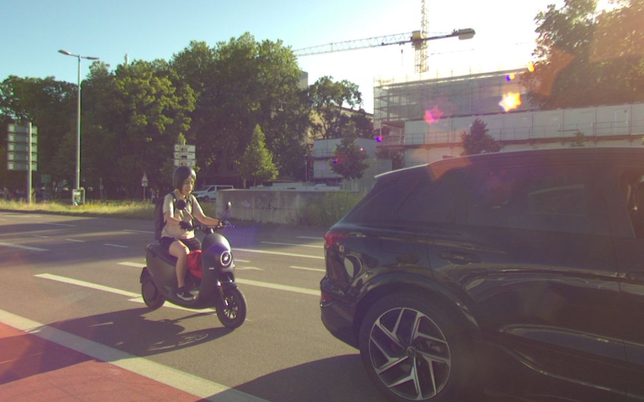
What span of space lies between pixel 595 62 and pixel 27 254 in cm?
5387

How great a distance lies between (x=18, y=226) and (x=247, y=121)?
55.6 metres

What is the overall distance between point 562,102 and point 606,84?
11.1 metres

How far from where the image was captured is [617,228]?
9.56ft

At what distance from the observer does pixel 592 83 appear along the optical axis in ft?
168

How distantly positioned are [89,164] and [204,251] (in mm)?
57366

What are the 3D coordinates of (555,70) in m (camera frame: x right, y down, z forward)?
(24.62, -13.65, 57.03)

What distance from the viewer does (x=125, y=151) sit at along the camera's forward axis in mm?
64591

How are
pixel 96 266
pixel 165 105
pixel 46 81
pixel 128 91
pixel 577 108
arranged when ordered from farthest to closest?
pixel 46 81 > pixel 165 105 > pixel 128 91 > pixel 577 108 > pixel 96 266

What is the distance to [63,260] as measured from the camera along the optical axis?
10120 millimetres

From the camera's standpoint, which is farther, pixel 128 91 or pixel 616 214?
pixel 128 91

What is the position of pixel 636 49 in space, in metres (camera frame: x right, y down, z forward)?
(28.33, -13.40, 49.11)

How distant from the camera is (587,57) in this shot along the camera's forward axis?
52887 mm

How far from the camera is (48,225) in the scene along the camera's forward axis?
1940cm

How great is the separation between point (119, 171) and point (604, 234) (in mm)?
69554

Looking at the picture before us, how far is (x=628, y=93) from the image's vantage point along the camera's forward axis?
49.4 meters

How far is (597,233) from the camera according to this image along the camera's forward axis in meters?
2.95

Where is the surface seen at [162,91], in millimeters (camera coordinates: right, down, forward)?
(-20371, -13492, 64111)

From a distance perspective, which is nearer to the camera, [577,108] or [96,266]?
[96,266]

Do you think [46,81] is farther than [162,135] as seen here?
Yes

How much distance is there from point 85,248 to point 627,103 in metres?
44.9

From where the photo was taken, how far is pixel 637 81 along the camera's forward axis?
55.2 m

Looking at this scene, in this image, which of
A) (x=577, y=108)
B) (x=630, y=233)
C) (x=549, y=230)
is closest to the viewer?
(x=630, y=233)
